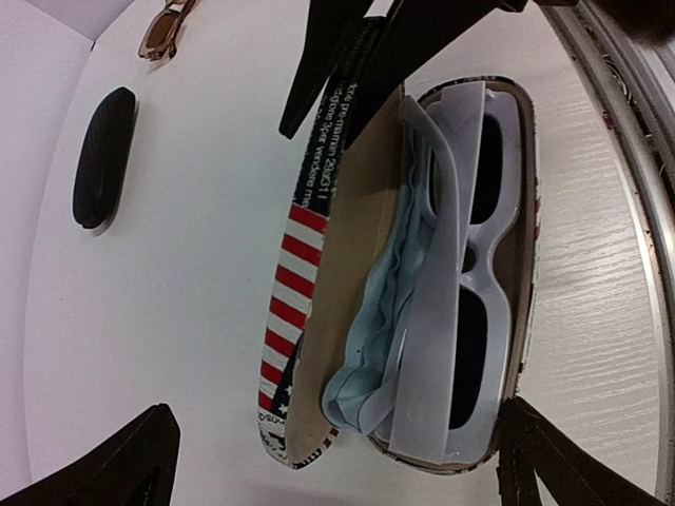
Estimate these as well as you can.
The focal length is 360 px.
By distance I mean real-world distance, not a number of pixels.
[INFO] point [180, 344] to point [129, 222] straight line: 135 millimetres
[INFO] lens-to-point [351, 150] distance: 109 millimetres
[INFO] camera proximity point [292, 225] vs point [129, 222]: Point [292, 225]
[INFO] distance point [292, 225] to point [70, 273]: 383 millimetres
